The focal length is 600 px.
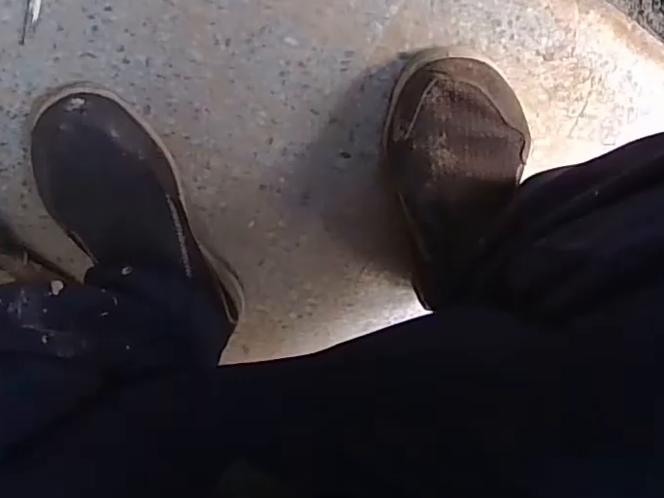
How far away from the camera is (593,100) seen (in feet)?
1.487

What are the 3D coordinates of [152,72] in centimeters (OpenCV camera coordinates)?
(-12.4, -11.8, 38.2)

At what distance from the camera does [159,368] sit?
0.373m

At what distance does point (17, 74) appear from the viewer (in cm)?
36.1

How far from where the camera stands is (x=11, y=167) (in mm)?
417

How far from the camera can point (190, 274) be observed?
429mm

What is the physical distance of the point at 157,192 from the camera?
39.5cm

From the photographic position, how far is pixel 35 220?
459mm

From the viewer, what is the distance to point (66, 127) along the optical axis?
36.2 centimetres

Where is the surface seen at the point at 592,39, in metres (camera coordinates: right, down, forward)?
(0.201, -0.159, 0.409)

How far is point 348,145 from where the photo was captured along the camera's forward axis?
456 millimetres

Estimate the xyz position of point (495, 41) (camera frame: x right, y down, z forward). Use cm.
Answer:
(11.9, -15.0, 40.3)
